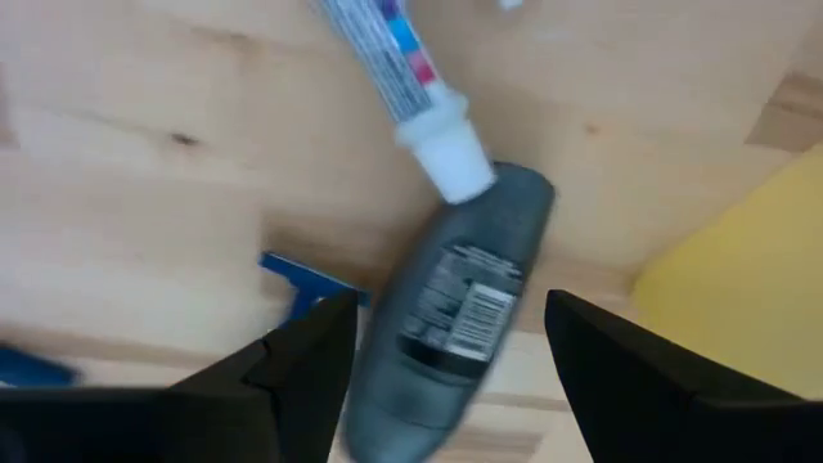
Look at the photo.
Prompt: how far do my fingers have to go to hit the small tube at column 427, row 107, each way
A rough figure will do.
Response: left 1 cm, up 5 cm and forward 1 cm

